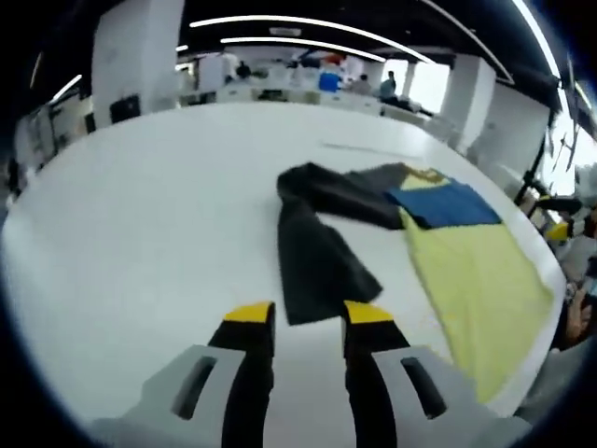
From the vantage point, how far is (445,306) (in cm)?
14.0

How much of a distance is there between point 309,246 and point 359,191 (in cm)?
11.2

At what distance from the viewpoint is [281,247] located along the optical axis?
16.6 centimetres

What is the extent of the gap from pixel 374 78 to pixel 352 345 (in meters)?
6.542

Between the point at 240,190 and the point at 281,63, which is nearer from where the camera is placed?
the point at 240,190

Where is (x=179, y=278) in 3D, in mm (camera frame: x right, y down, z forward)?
(-106, 49, 136)

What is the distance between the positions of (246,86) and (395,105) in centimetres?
191.1

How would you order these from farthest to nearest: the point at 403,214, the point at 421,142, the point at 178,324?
the point at 421,142 > the point at 403,214 > the point at 178,324

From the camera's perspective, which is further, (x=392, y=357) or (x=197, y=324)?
(x=197, y=324)

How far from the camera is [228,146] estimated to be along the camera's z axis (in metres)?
0.353

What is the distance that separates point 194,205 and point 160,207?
0.160ft

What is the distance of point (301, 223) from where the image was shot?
0.569 feet

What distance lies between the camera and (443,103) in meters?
3.226

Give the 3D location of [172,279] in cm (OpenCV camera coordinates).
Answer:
(-11.3, 5.1, 13.4)

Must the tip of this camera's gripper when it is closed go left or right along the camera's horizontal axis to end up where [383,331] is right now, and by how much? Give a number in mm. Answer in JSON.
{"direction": "right", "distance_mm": 36}

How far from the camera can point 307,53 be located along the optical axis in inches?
175.26

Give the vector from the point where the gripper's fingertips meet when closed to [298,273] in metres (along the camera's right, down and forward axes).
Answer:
(-0.003, -0.008, 0.029)

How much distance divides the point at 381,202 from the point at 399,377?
8.71 inches

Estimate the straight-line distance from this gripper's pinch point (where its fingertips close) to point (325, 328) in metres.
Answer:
0.031

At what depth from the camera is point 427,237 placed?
0.692ft

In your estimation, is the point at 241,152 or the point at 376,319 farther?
the point at 241,152

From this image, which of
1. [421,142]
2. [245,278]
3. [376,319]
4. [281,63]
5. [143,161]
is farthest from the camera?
[281,63]

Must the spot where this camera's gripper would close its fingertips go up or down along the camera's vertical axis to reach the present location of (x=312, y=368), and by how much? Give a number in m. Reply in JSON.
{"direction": "down", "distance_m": 0.046}

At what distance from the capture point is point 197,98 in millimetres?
2828

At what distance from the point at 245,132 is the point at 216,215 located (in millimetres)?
308

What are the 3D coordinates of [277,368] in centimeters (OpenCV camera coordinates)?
(-1.8, 9.5, 10.0)

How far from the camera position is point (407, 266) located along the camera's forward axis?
177mm
